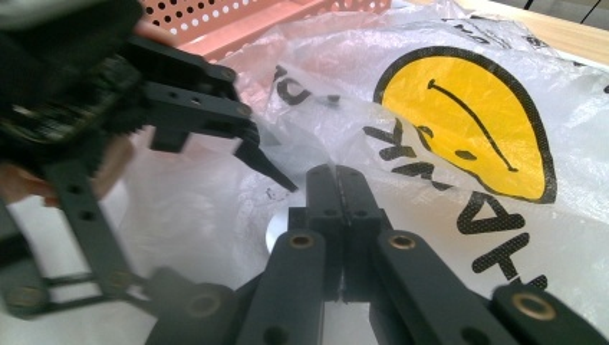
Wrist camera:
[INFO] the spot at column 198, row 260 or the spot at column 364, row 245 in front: The spot at column 364, row 245.
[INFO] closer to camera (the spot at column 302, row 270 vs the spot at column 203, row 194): The spot at column 302, row 270.
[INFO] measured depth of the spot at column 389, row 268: 6.3 centimeters.
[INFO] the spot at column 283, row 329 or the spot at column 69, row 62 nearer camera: The spot at column 283, row 329.
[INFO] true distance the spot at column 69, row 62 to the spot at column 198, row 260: 15.3 centimeters.
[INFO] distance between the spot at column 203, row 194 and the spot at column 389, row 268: 21.8 centimeters.
